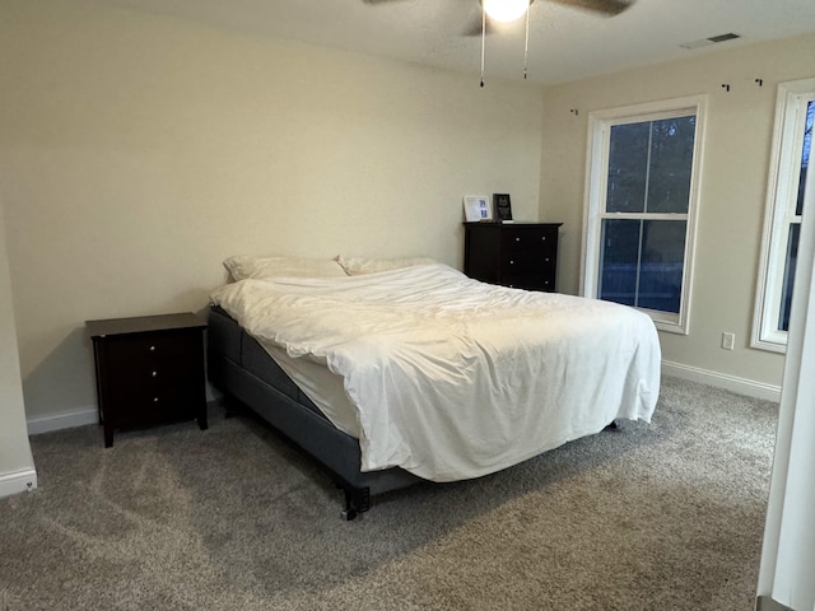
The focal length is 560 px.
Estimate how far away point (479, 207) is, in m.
4.859
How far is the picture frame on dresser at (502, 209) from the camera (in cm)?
498.8
